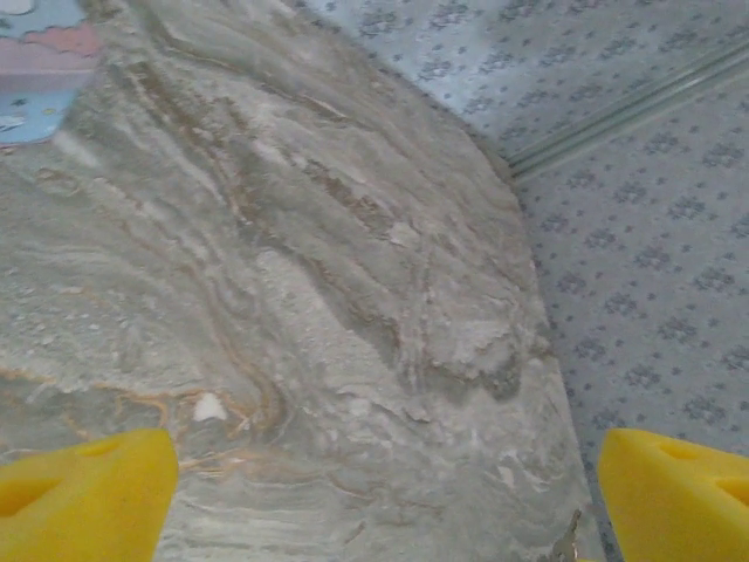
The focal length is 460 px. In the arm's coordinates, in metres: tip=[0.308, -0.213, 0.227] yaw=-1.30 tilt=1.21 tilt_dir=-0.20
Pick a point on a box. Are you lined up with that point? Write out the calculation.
Box: at (50, 49)
Going straight down, the gripper lands at: (40, 503)
Gap right in the image ~ -0.079 m (as if seen from straight overhead; perspective puts the point's pixel right of the landing spot)
Gap up in the image ~ 0.247 m
Image right, in the arm's axes = (cos(yaw), sin(yaw)) = (cos(-1.30), sin(-1.30)) = (0.267, -0.964)
Image up, in the arm's axes = (-sin(yaw), cos(yaw)) = (0.964, 0.267)
Move = gap right * image right + gap up * image up = -0.079 * (0.267, -0.964) + 0.247 * (0.964, 0.267) = (0.217, 0.142) m
Goal = tip + move = (0.308, -0.213) + (0.217, 0.142) = (0.525, -0.071) m
Distance to move = sqrt(0.217**2 + 0.142**2) = 0.259 m
Lined up (within 0.02 m)? 0.259 >= 0.02, so no
